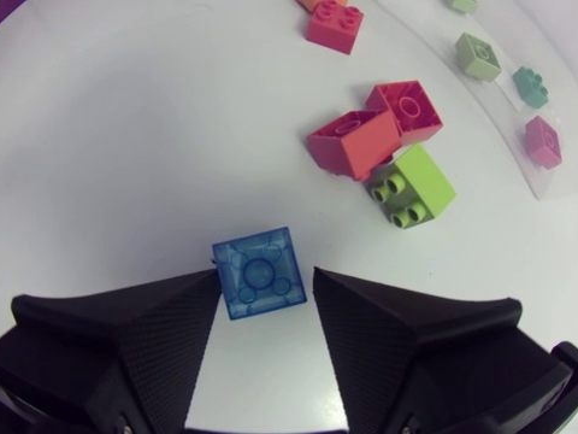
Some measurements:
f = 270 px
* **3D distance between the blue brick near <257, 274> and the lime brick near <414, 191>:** 2.9 inches.
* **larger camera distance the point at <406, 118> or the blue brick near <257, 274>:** The point at <406, 118>.
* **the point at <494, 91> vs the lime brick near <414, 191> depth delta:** 2.4 inches.
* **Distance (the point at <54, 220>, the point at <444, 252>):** 9.1 inches.
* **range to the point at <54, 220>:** 4.7 inches.
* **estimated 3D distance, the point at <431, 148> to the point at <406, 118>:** 1.4 inches.
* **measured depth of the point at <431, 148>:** 5.9 inches.
